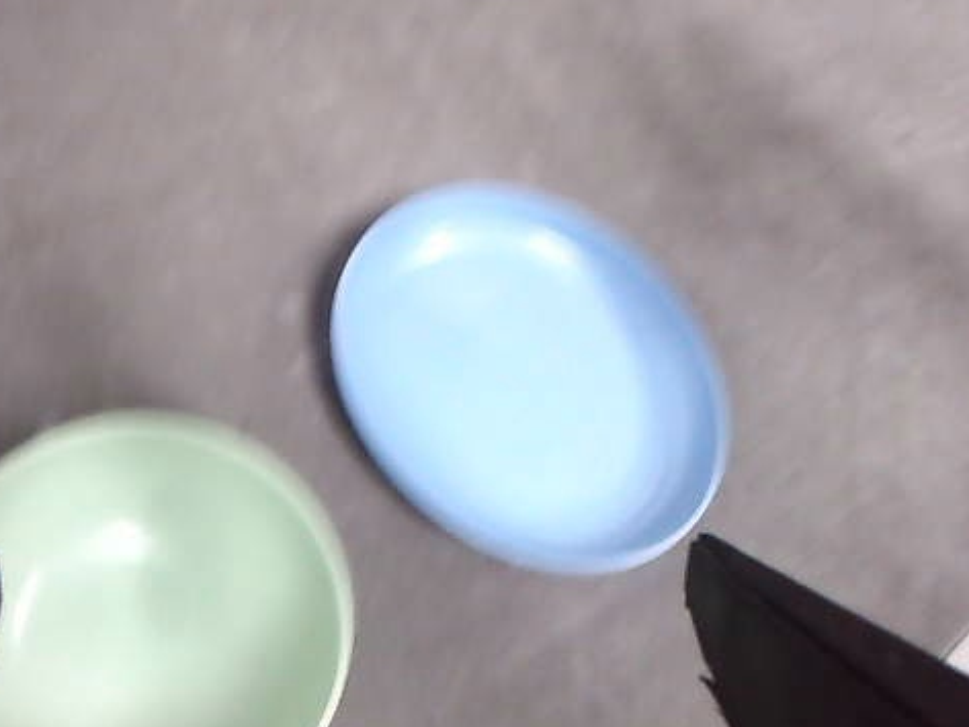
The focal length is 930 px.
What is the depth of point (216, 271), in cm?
43.4
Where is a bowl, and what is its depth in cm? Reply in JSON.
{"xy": [144, 617], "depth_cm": 34.4}
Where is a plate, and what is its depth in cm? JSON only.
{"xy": [527, 373], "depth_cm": 45.2}
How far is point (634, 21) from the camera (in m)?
0.640
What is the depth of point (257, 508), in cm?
35.4
